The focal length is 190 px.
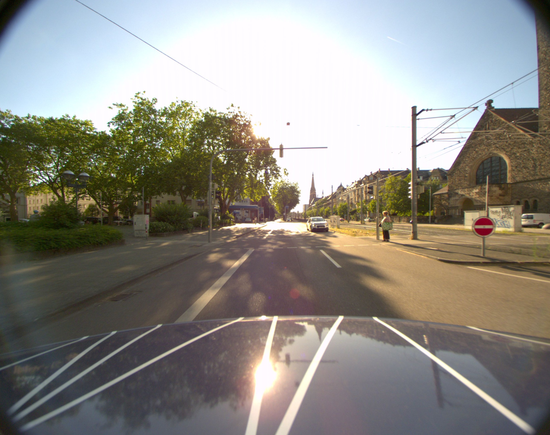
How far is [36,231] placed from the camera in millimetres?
8069

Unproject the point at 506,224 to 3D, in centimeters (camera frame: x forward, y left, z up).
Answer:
(1555, -1855, -40)

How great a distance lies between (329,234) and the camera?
17.1 meters

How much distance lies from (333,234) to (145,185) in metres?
29.8

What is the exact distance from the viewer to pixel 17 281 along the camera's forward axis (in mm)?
4715

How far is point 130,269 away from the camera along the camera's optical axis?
5912 millimetres

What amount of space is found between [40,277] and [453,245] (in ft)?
50.2

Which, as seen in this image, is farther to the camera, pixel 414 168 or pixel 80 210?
pixel 414 168

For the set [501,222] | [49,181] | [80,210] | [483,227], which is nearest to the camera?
[483,227]

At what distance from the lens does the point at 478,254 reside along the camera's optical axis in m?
7.22

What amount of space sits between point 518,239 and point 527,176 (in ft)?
96.7

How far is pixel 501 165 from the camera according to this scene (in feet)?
109

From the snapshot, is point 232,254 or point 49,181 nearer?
point 232,254

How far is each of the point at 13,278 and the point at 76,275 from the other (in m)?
1.27

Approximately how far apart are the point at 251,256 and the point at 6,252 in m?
7.60

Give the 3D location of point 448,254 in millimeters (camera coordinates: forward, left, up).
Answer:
(7280, -6484, -1306)

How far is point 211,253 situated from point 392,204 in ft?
175

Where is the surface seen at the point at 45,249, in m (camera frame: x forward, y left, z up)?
(6.84, 8.15, -1.05)

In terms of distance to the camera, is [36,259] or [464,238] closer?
[36,259]

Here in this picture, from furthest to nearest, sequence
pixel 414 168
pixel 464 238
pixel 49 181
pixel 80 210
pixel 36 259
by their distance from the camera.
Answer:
1. pixel 49 181
2. pixel 464 238
3. pixel 414 168
4. pixel 80 210
5. pixel 36 259

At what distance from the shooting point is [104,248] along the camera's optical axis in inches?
358

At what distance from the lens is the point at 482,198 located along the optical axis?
32.2 metres

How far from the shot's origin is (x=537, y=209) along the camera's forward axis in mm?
27977
